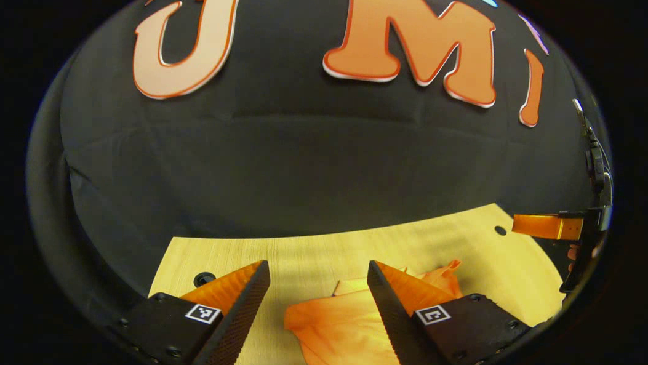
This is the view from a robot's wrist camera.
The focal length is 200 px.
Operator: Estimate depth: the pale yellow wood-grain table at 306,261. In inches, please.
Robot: Approximately 16.2 inches
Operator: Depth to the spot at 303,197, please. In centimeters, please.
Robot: Approximately 39.9 centimeters
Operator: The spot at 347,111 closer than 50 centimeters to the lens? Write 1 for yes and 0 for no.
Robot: 1
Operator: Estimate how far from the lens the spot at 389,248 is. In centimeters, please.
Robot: Approximately 44.6 centimeters
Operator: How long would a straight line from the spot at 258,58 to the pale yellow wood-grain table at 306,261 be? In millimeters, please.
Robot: Approximately 457 millimeters
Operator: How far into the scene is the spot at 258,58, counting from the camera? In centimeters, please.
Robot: Approximately 23.0 centimeters
